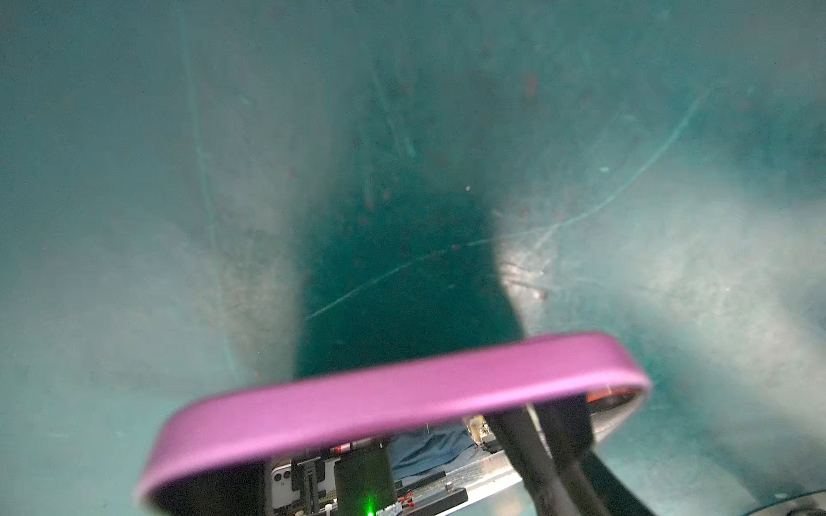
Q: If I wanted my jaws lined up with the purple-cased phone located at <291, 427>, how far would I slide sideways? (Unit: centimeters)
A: 1.3 cm left, more or less.
